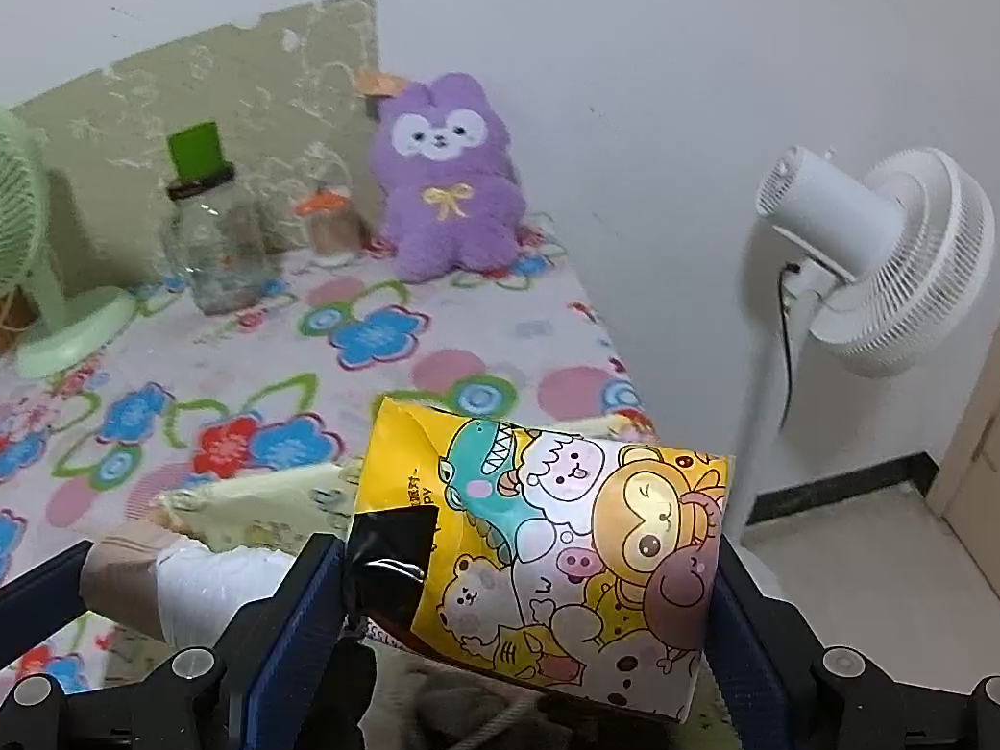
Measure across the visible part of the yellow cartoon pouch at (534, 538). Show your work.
Real size ≈ 4.6 cm
Edges: (510, 679), (554, 431)
Size in pixels = √((554 − 510)² + (679 − 431)²) = 252 px
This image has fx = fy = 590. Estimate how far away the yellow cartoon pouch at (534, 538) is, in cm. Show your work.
Depth = focal length × real size ÷ size in pixels = 590 × 4.6 ÷ 252 = 10.8 cm
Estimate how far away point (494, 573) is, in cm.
10.2
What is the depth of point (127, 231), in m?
0.60
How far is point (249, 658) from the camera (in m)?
0.07
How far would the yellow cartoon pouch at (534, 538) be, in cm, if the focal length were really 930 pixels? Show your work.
Depth = focal length × real size ÷ size in pixels = 930 × 4.6 ÷ 252 = 17.0 cm
